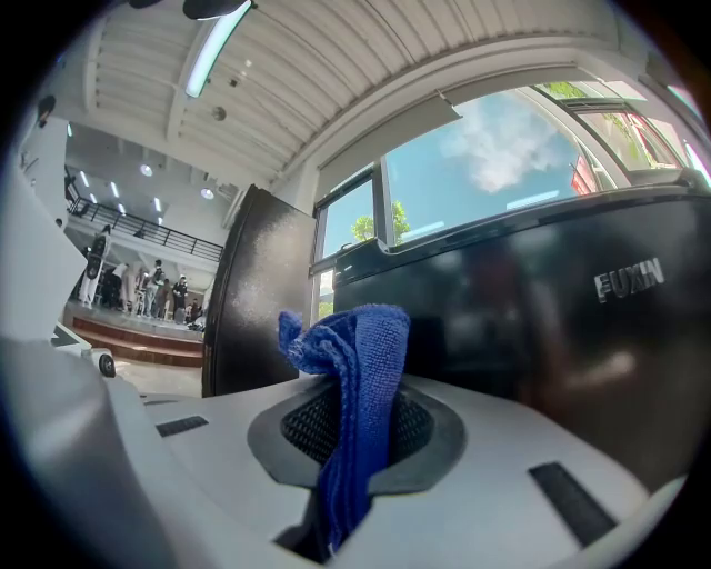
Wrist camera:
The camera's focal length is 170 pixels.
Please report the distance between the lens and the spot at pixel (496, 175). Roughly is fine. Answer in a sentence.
I'd say 0.78m.
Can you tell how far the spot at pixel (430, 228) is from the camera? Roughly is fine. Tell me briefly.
Maybe 1.00m.
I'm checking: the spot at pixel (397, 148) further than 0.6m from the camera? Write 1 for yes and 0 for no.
1
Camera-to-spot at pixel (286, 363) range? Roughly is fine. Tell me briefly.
Close to 0.68m.
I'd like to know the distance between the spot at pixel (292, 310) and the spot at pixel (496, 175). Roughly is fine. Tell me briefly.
Estimated: 1.45m.
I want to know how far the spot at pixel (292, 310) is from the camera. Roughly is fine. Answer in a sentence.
The depth is 0.76m.
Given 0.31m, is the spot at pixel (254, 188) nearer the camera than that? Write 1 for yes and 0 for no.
0
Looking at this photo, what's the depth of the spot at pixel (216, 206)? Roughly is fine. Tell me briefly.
Estimated at 5.43m.
